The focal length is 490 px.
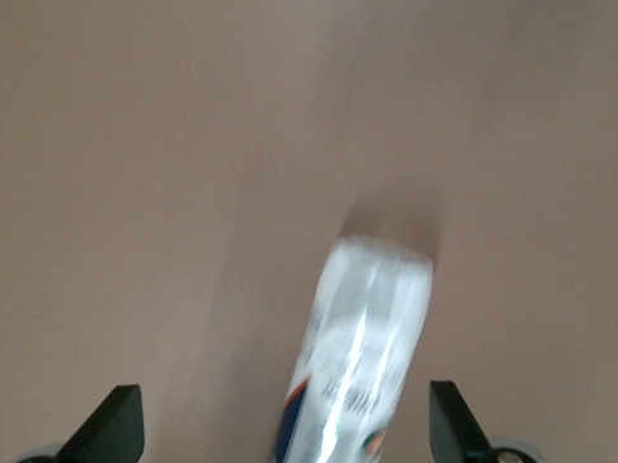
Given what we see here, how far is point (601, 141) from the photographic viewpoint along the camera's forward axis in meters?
0.34

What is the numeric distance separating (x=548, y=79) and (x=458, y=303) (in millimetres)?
174

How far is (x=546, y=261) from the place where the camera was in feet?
1.18

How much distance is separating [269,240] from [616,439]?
31.1 cm

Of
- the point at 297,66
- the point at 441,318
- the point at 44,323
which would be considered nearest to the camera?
the point at 297,66

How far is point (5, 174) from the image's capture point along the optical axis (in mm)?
374

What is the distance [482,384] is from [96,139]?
349 millimetres

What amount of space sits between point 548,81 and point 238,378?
321 mm

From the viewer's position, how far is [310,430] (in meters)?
0.33

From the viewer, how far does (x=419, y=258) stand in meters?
0.36

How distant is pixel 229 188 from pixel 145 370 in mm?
164

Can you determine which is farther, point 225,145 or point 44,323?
point 44,323

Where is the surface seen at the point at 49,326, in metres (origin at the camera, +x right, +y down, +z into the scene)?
(-0.208, 0.076, 0.396)

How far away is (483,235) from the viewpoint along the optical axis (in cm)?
35.8

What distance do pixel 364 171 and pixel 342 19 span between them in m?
0.11

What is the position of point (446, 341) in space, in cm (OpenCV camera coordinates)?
(10.5, 8.4, 37.4)

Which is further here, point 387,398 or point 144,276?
point 144,276

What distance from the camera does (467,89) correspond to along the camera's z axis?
1.117 ft

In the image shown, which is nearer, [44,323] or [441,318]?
[441,318]

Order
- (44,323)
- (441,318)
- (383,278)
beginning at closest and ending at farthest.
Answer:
(383,278)
(441,318)
(44,323)

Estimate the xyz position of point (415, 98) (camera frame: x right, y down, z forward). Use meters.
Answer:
(0.077, -0.095, 0.344)

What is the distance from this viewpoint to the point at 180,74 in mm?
352

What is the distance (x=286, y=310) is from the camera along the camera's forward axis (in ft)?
1.24
